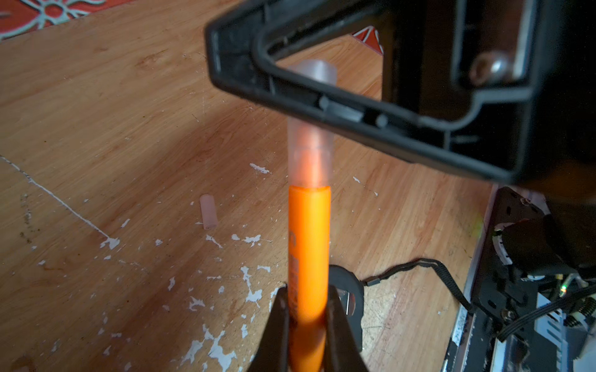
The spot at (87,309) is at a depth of 7.6 in.
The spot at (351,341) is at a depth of 2.5 in.
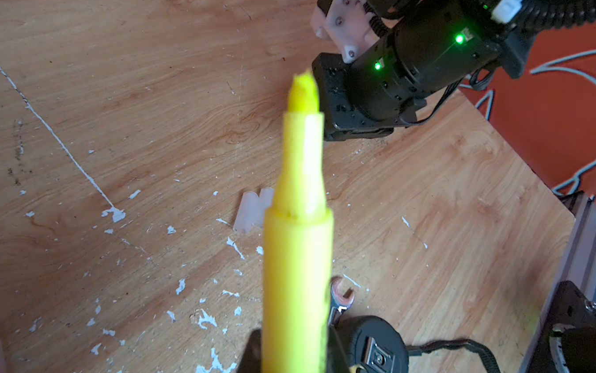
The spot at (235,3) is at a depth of 15.8 in.
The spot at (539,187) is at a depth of 19.3 in.
